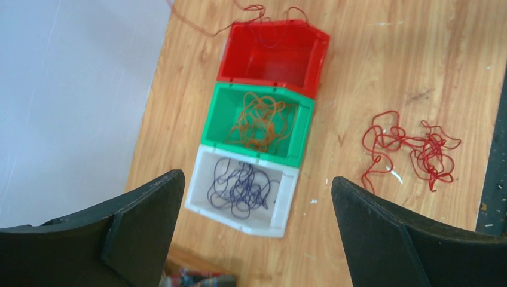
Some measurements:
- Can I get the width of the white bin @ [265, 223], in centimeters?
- 12.0 cm.
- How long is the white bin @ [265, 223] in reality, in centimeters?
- 18.6 cm.
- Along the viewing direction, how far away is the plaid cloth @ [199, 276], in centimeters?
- 46.6 cm.
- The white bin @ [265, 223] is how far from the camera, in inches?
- 17.6 in.
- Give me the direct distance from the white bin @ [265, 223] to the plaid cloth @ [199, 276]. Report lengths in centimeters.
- 15.7 cm.
